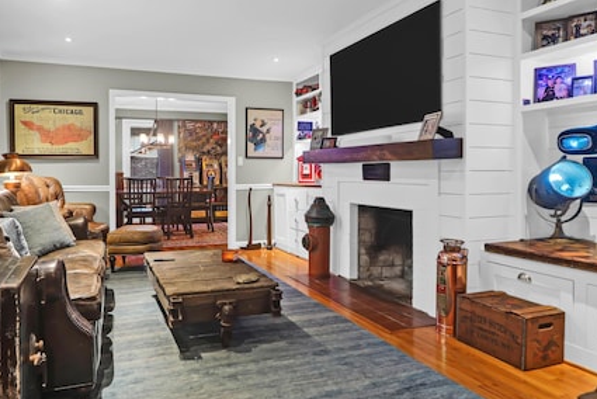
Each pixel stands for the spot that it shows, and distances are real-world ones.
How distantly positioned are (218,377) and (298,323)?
3.10 feet

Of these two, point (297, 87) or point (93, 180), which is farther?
point (297, 87)

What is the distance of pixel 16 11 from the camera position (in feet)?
11.2

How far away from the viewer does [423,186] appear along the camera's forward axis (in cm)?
346

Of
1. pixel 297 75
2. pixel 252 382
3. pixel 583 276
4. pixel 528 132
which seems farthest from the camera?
pixel 297 75

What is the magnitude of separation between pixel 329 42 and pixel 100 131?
121 inches

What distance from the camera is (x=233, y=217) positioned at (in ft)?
19.8

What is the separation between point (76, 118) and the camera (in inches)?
199

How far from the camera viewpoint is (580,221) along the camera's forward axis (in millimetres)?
3169

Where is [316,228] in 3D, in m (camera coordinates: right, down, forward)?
(0.16, 0.29, 4.45)

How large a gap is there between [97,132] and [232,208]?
2.10 metres

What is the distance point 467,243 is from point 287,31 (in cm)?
265

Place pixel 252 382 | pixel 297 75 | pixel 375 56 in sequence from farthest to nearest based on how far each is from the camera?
pixel 297 75
pixel 375 56
pixel 252 382

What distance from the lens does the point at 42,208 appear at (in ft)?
10.6

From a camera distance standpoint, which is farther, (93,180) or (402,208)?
(93,180)

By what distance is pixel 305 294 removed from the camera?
12.7 feet

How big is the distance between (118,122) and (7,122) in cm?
423

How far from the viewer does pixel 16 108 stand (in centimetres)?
475

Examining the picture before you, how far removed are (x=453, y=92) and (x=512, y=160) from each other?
0.65 m

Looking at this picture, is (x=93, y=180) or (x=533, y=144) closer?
(x=533, y=144)

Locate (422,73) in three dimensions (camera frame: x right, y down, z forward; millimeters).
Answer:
(938, -982, 3415)

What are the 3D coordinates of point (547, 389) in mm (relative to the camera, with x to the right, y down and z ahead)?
(1233, 956, 2362)

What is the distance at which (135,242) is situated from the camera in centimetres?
434
